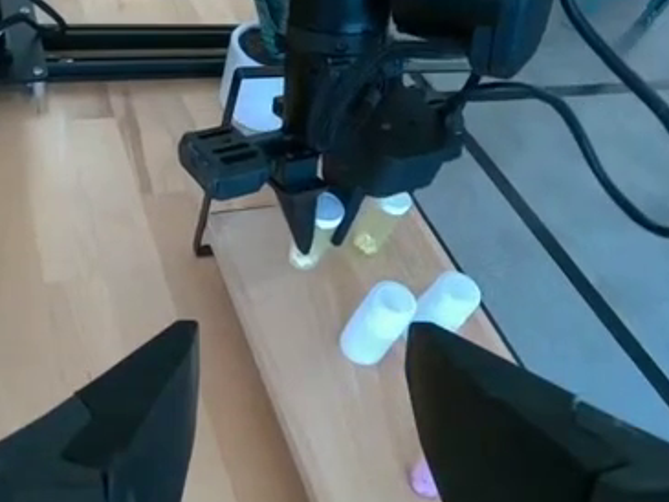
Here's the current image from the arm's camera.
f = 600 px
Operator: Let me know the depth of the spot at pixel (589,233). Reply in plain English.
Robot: It's roughly 226.8 cm from the lens.
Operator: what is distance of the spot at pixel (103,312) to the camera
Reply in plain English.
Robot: Its depth is about 43.3 cm.
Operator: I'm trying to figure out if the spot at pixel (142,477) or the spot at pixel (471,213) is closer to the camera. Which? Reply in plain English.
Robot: The closer one is the spot at pixel (142,477).
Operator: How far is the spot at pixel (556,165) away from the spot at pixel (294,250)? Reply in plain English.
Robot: My estimate is 225.1 cm.
